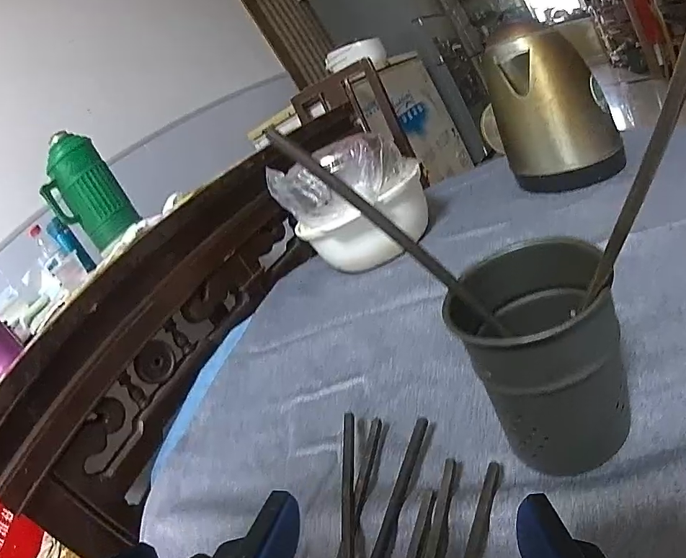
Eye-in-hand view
distance camera to the spot at [215, 97]: 201.8cm
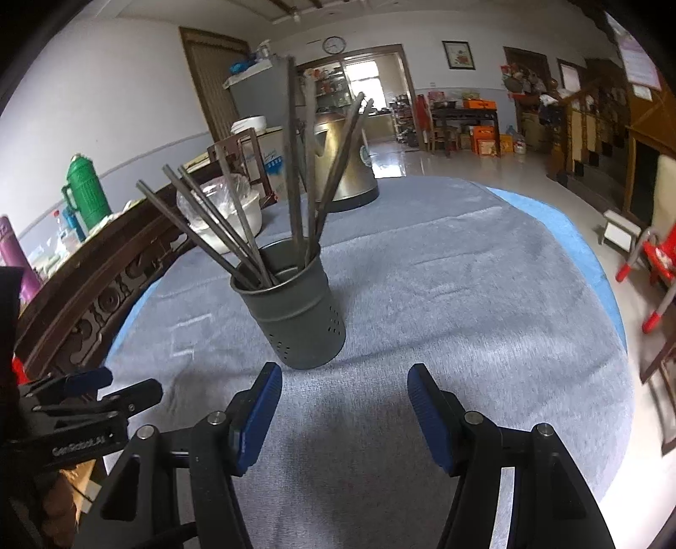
distance camera to the spot at [351, 444]: 17.5cm
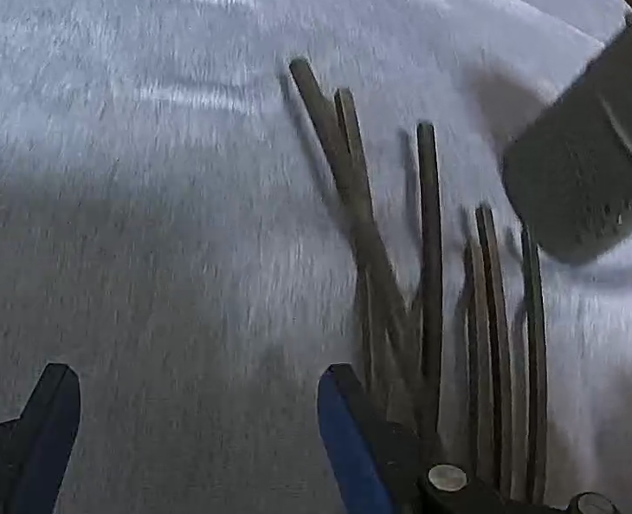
distance camera to the spot at [543, 259]: 23.6cm
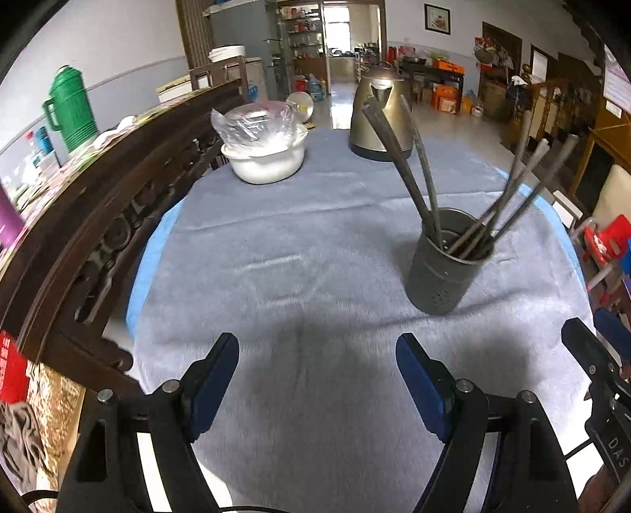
distance camera to the spot at [238, 173]: 47.2cm
